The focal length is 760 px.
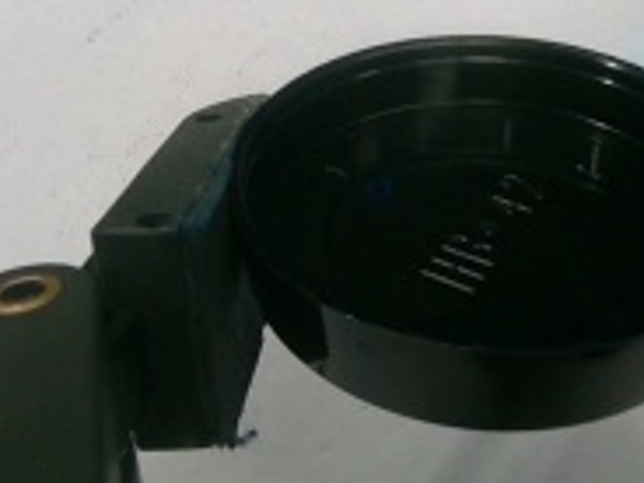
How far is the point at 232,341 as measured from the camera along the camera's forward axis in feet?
0.289

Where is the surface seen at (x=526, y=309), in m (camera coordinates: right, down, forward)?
(0.025, 0.008, 0.091)

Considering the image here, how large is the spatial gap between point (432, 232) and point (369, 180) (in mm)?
13

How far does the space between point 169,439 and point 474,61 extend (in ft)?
0.206

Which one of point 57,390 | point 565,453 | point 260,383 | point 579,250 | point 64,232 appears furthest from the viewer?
point 64,232

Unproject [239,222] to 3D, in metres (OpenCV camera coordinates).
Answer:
(-0.009, -0.002, 0.086)

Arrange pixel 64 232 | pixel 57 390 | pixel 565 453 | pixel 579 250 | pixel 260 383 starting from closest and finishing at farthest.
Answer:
pixel 57 390 < pixel 579 250 < pixel 565 453 < pixel 260 383 < pixel 64 232

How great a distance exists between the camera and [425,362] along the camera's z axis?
2.80 inches

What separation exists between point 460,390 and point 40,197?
0.473 feet

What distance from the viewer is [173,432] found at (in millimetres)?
85

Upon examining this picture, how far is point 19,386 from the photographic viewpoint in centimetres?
6.8

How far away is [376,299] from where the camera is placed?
95mm

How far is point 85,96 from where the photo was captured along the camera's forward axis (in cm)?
20.3

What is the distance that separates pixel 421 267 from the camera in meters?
0.097

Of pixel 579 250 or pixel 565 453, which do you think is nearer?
pixel 579 250

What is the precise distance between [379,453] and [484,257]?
2.28 inches

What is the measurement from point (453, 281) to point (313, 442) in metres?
0.062

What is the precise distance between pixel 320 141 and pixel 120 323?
3.9 cm

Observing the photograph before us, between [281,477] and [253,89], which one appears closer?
[281,477]

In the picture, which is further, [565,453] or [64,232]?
[64,232]

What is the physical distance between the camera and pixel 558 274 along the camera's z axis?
0.093m

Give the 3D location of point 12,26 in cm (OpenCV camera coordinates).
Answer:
(-8.6, -6.1, 22.4)

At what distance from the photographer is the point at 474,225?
10.0cm
